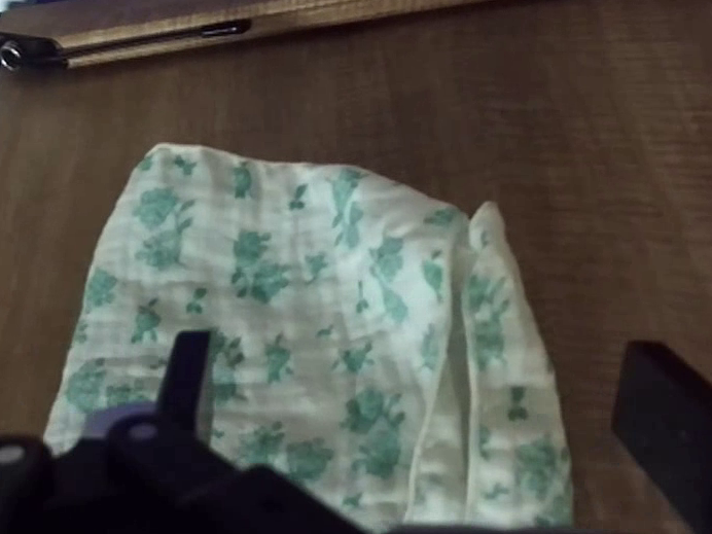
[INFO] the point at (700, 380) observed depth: 0.143 metres
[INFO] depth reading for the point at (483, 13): 0.321 metres
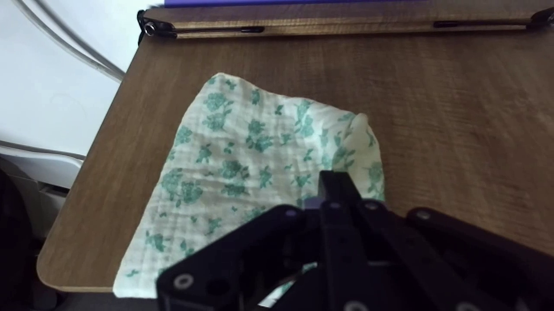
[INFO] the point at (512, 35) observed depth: 0.289 metres
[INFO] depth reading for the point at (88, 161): 0.226 metres
